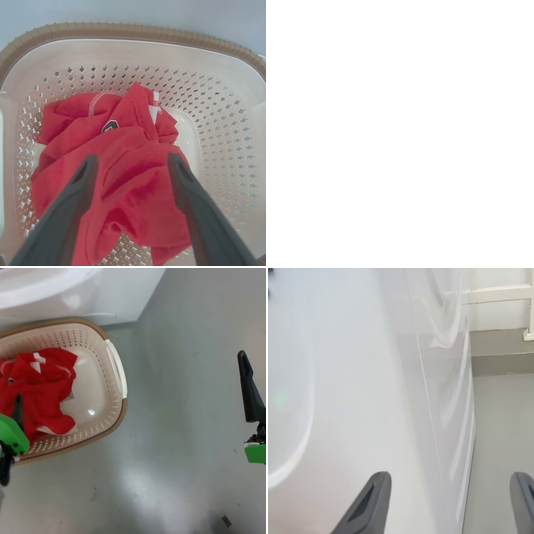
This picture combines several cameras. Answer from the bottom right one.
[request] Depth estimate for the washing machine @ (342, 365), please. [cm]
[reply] 23.1cm
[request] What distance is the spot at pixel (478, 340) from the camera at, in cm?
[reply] 100.8cm
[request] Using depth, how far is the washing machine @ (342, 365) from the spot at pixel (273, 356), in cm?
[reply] 7.4cm
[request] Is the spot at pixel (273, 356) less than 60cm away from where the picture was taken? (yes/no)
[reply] yes
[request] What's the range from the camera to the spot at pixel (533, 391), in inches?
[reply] 32.0in
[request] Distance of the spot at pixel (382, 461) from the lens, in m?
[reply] 0.273m
